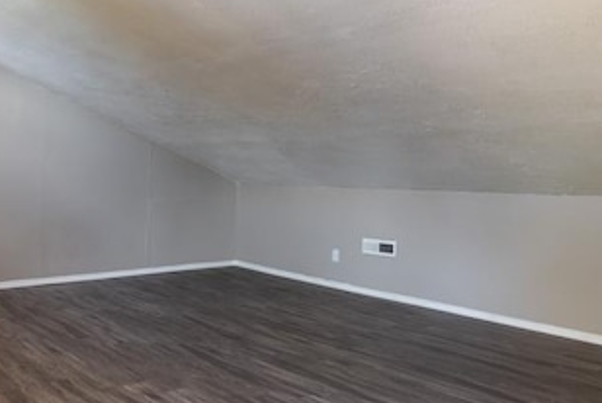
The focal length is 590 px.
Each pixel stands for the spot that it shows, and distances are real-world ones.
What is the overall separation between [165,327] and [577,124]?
3035 millimetres

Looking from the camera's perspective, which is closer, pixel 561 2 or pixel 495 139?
pixel 561 2

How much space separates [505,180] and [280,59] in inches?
81.1

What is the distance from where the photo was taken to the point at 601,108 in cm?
332

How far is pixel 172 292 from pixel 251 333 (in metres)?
1.54

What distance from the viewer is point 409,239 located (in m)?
5.55

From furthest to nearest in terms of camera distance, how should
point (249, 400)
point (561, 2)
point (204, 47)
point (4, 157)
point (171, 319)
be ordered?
point (4, 157) → point (171, 319) → point (204, 47) → point (249, 400) → point (561, 2)

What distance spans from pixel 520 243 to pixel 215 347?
249 cm

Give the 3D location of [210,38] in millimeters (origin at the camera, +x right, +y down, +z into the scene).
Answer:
(-564, -996, 3569)

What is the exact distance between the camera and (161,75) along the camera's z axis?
174 inches

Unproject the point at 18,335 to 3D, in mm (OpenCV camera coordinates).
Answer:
(-2003, 949, 3996)

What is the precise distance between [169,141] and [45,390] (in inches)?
144

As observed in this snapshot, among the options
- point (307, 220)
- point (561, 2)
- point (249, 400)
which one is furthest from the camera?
point (307, 220)

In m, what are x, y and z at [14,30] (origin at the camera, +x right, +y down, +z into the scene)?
(-2.18, -1.30, 4.26)

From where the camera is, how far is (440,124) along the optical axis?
3991mm

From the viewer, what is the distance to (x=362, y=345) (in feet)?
13.8

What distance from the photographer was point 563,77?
308cm

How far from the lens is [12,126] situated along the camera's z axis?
552 cm

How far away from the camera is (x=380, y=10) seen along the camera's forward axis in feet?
9.35

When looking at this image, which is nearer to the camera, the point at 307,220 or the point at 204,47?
the point at 204,47

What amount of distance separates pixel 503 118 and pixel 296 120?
1548 millimetres

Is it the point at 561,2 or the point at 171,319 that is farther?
the point at 171,319

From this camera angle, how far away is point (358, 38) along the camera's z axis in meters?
3.16
